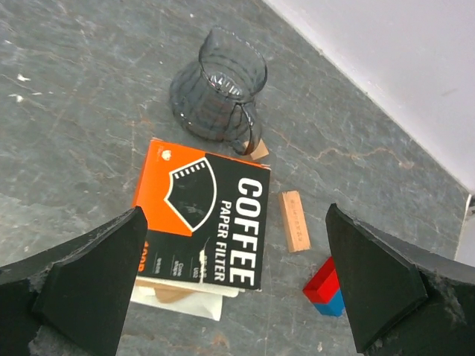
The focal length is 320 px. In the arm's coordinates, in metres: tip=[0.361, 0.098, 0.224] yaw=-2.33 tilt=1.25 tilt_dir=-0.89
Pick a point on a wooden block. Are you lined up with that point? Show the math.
Wooden block: at (296, 231)
Spot straight below the gripper: (171, 251)
Offset right in the picture ≈ 0.158 m
Offset up in the picture ≈ 0.035 m
Picture right, in the arm's axes = (cos(yaw), sin(yaw)) = (cos(-2.33), sin(-2.33)) = (-0.688, -0.725)
Picture up, in the arm's axes = (-sin(yaw), cos(yaw)) = (0.725, -0.688)
Move = offset right * picture right + offset up * picture up = 0.158 * (-0.688, -0.725) + 0.035 * (0.725, -0.688) = (-0.083, -0.139) m
Goal = tip + move = (0.361, 0.098) + (-0.083, -0.139) = (0.278, -0.041) m
Distance to move = sqrt((-0.083)^2 + (-0.139)^2) = 0.162 m
Lined up (within 0.02 m)? 0.162 >= 0.02, so no
